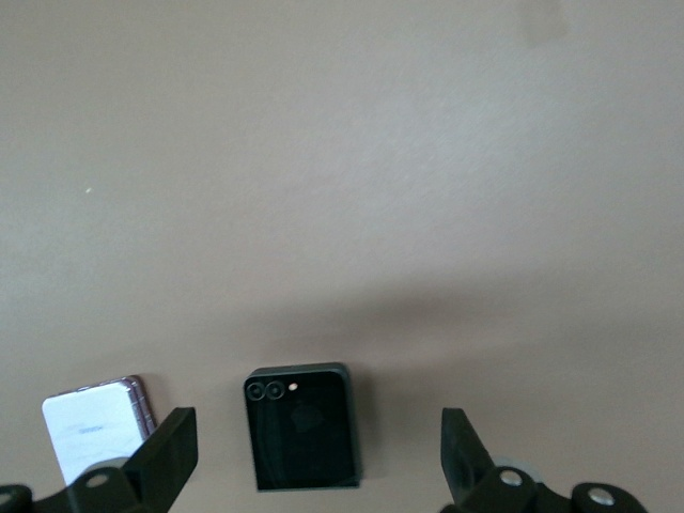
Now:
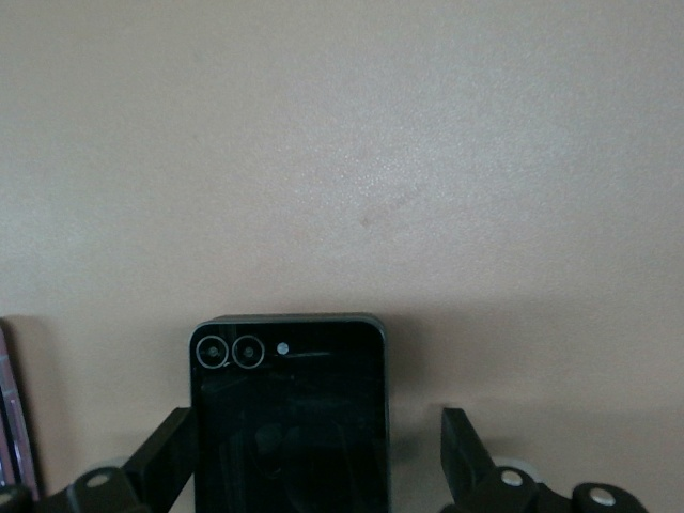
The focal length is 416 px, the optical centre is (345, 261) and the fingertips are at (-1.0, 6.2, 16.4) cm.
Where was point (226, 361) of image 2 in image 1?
[264, 396]
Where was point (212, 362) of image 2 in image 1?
[256, 396]
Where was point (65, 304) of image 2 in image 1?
[171, 367]
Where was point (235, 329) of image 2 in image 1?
[266, 377]
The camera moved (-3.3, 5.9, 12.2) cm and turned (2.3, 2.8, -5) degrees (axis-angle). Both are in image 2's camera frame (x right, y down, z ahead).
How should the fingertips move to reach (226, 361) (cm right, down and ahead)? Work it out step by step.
Match in image 1: (264, 396)
Lens distortion: small
Without the rotation = (264, 396) rotated by (-2.3, -2.8, 5) degrees = (229, 408)
Disparity in y = 408 - 361 = 47 px
Pixels from centre = 408 - 261 = 147 px
Depth = (focal length * move down - pixels from centre * move ahead) / disparity = (416 * 5.9 - 147 * 12.2) / 47 = (2454.4 - 1793.4) / 47 = 661 / 47 = 14.1 cm
Right of the camera = (x - centre x) * depth / focal length = (226 - 345) * 14.1 / 416 = -4.0 cm
Down from the camera = (y - centre y) * depth / focal length = (361 - 261) * 14.1 / 416 = 3.4 cm
Offset = (right, down, depth) - fingertips = (-4.0, 3.4, 14.1) - (-1.0, 6.2, 16.4) = (-3.0, -2.8, -2.3) cm
Between the fingers? no
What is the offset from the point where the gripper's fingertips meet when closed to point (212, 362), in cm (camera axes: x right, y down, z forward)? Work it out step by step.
Match in image 1: (256, 396)
Lens distortion: small
Without the rotation = (256, 396) rotated by (-2.3, -2.8, 5) degrees = (221, 407)
Disparity in y = 407 - 362 = 45 px
Pixels from centre = 407 - 261 = 146 px
Depth = (focal length * move down - pixels from centre * move ahead) / disparity = (416 * 5.9 - 146 * 12.2) / 45 = (2454.4 - 1781.2) / 45 = 673.2 / 45 = 15.0 cm
Right of the camera = (x - centre x) * depth / focal length = (212 - 345) * 15.0 / 416 = -4.8 cm
Down from the camera = (y - centre y) * depth / focal length = (362 - 261) * 15.0 / 416 = 3.6 cm
Offset = (right, down, depth) - fingertips = (-4.8, 3.6, 15.0) - (-1.0, 6.2, 16.4) = (-3.8, -2.6, -1.4) cm
Between the fingers? no
